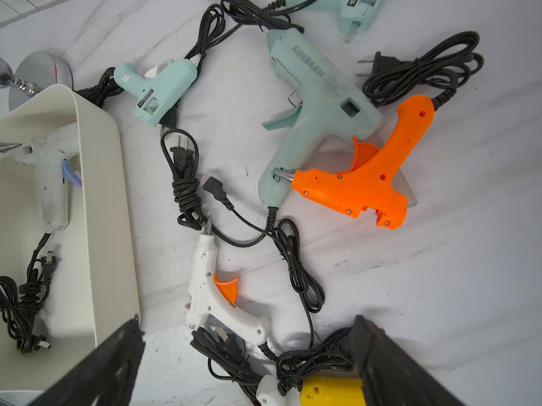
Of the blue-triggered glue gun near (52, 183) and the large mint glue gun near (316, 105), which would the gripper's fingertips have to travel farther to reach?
the blue-triggered glue gun
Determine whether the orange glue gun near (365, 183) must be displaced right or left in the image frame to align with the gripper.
left
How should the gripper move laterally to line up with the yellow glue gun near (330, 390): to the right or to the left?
right
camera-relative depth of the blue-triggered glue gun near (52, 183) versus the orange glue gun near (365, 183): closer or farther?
farther
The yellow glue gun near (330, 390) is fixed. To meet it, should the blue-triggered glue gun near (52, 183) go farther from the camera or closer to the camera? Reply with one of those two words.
closer
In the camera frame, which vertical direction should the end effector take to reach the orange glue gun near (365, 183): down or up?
up
